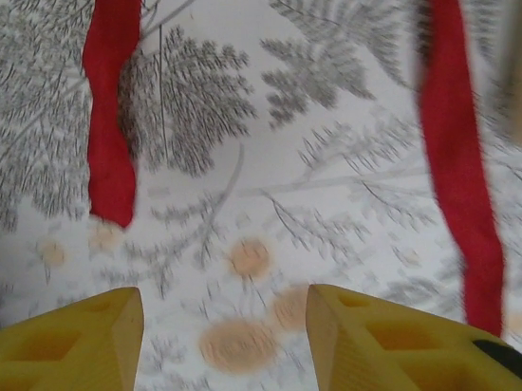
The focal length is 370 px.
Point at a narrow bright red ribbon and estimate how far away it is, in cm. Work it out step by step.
Location: (449, 122)
Edge pixels: (425, 142), (478, 133)
Size in pixels = √((478 - 425)² + (142 - 133)²) = 54 px
Real size ≈ 2.0 cm
Distance = focal length × real size / size in pixels = 370 × 2.0 / 54 = 13.7 cm
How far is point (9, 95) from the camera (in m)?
0.146
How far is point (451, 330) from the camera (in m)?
0.066
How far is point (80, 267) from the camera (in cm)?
17.7
